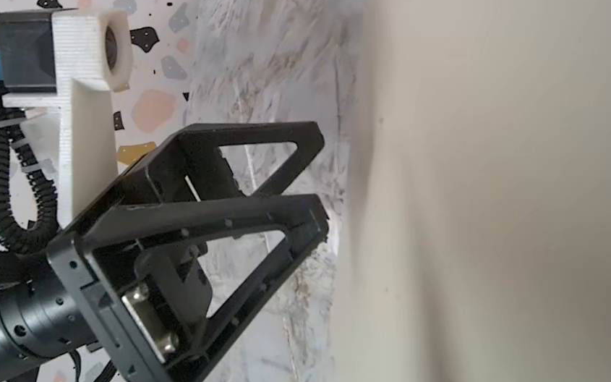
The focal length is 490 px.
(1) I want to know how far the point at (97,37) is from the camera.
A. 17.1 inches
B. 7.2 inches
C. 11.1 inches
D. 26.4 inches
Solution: B
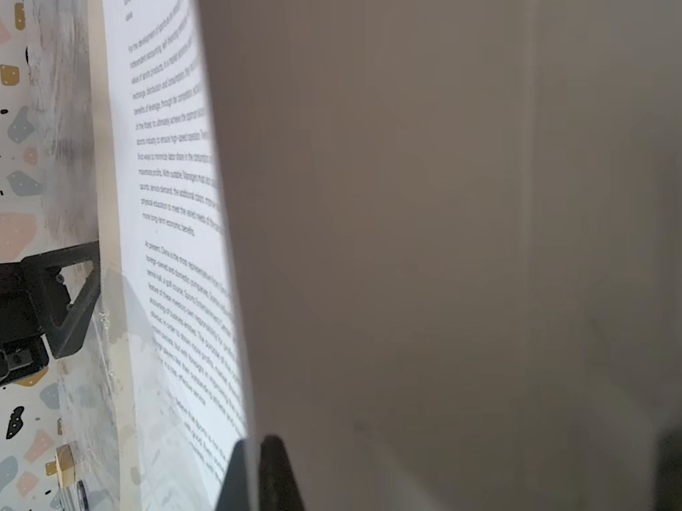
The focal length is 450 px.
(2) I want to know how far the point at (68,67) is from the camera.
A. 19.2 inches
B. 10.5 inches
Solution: B
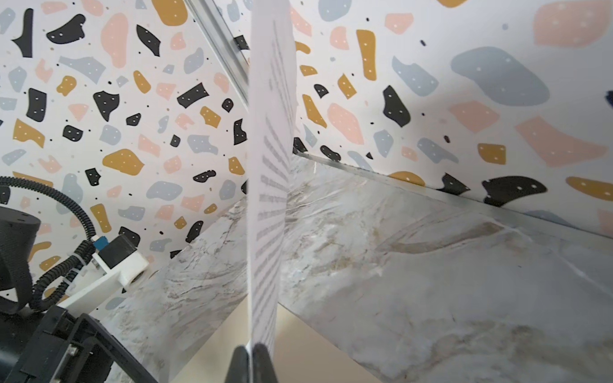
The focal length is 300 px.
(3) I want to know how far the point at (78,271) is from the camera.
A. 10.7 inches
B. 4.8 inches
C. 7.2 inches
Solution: A
